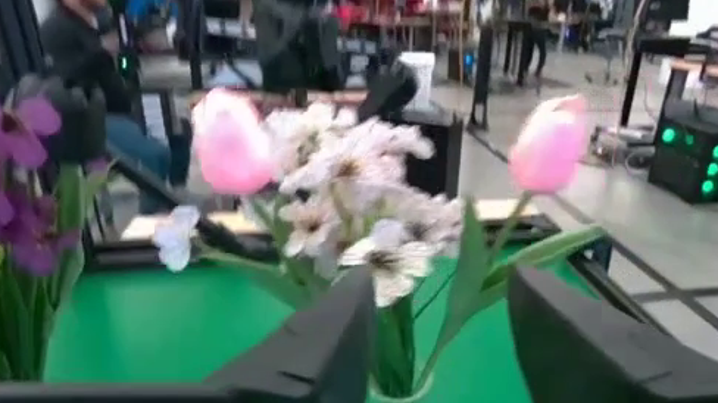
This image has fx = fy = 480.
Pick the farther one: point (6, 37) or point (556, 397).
point (6, 37)
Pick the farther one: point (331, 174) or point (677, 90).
point (677, 90)
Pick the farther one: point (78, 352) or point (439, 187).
point (439, 187)
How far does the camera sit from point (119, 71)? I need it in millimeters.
about 2114 mm
